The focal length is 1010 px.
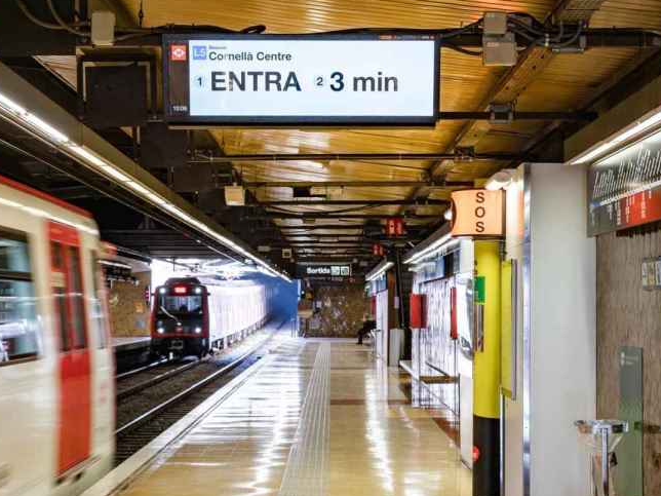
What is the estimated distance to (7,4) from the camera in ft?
20.4

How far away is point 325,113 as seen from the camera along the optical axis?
5.56 meters

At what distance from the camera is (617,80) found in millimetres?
8167

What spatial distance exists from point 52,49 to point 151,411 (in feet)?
38.9

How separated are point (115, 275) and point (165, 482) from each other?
12431 mm

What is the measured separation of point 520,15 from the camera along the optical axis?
6.13 meters

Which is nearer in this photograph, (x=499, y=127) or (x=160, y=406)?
(x=499, y=127)

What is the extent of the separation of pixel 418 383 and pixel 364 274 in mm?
26680

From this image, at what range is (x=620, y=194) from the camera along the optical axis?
262 inches

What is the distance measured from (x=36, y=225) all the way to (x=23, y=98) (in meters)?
1.28

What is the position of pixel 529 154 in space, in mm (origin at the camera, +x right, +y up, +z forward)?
(2296, 1080, 11735)

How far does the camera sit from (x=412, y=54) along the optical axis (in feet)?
18.5

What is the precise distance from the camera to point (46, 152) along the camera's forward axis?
31.8 feet

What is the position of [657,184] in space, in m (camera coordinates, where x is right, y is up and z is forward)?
(1.93, 0.38, 5.99)

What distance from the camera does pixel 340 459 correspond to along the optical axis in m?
10.7

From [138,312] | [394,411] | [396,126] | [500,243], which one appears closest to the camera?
[396,126]

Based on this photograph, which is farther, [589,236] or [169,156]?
[169,156]

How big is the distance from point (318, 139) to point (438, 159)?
62.5 inches

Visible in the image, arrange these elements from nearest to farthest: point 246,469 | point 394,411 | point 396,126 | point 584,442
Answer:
point 396,126 < point 584,442 < point 246,469 < point 394,411

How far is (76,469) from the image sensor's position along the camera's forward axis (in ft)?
27.3

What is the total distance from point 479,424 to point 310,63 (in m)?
3.92

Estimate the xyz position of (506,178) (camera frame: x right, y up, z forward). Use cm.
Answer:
(138, 55, 797)

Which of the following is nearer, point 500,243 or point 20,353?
point 20,353
